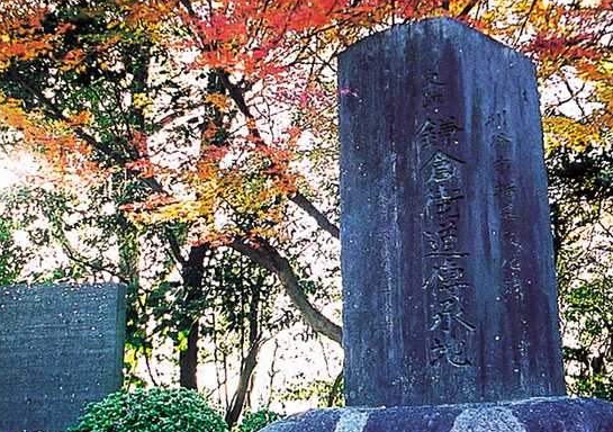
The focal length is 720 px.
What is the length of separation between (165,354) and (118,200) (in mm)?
2345

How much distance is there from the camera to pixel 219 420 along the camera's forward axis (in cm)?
391

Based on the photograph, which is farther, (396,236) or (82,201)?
(82,201)

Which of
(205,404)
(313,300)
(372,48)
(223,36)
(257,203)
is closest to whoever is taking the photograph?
(205,404)

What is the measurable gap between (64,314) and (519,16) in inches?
195

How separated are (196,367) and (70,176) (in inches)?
112

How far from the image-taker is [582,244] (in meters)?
7.85

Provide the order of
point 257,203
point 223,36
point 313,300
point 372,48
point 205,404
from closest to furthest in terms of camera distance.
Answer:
point 205,404 → point 372,48 → point 223,36 → point 257,203 → point 313,300

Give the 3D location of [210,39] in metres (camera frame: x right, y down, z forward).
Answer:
(-0.80, -1.47, 6.00)

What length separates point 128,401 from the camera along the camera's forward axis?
12.8 feet

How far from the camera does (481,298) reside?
4.15 meters

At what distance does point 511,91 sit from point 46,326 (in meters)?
4.46

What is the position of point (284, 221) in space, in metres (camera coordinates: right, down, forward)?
(-0.26, 0.06, 8.33)

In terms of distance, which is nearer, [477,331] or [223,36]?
[477,331]

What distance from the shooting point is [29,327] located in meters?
6.51

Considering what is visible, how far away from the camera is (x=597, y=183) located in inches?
297

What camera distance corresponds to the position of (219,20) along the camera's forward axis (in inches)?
231

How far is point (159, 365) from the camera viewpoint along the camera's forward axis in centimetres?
1031

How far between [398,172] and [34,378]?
12.8ft

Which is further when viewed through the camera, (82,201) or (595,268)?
(82,201)

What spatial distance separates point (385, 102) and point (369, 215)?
737mm

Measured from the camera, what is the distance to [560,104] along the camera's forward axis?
7.39m

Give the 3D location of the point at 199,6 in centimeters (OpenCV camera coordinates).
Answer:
(-97, -190, 649)
